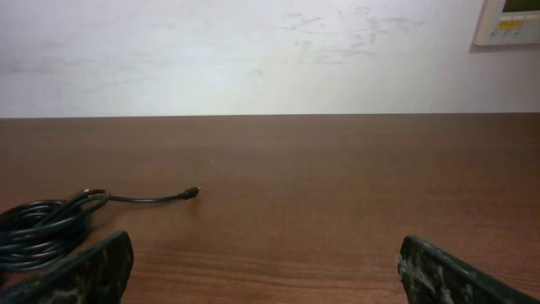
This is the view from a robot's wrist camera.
How far is the spot at pixel column 199, row 239 from the spot at pixel column 258, row 147?
a) 22.1 cm
b) 40.8 cm
c) 12.0 cm
d) 6.5 cm
-> a)
Estimate the camera's range to the spot at pixel column 310, row 259.
a) 63.2 cm
b) 28.9 cm
-> b)
The spot at pixel column 325, row 122 and the spot at pixel column 223, row 215: distance?
a) 32.5 cm
b) 53.2 cm
-> a)
What depth would a depth sensor at the camera report for the spot at pixel column 223, row 215?
a) 63.9 cm
b) 35.3 cm
-> b)
The spot at pixel column 290, row 126 is how far from the spot at pixel column 310, row 259?
a) 133.7 cm
b) 16.4 cm
c) 66.4 cm
d) 32.9 cm
-> d)
Tell me how far into the scene the spot at pixel column 325, row 122 sits, measured from the camera.
a) 58.2 cm
b) 96.7 cm
-> a)
